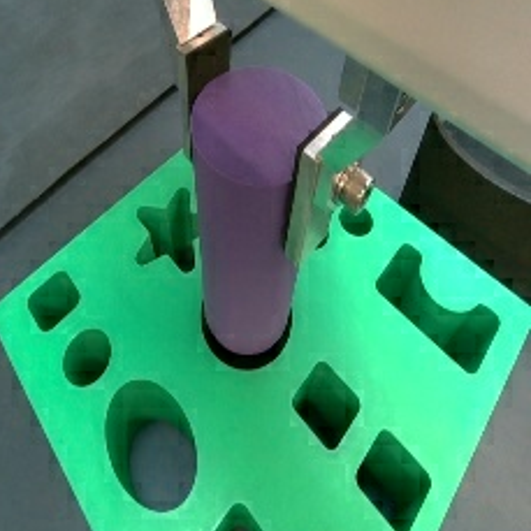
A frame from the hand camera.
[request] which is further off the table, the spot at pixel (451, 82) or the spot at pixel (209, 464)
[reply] spot at pixel (451, 82)
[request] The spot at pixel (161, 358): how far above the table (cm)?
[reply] 4.8
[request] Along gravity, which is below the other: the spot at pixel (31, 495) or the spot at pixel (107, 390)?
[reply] spot at pixel (31, 495)
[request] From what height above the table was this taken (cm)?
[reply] 23.3
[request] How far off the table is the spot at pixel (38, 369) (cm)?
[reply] 4.9
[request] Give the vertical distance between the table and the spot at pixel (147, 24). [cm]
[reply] 4.5
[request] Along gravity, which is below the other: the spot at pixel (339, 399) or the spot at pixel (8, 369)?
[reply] spot at pixel (8, 369)
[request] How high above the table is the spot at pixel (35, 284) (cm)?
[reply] 4.9
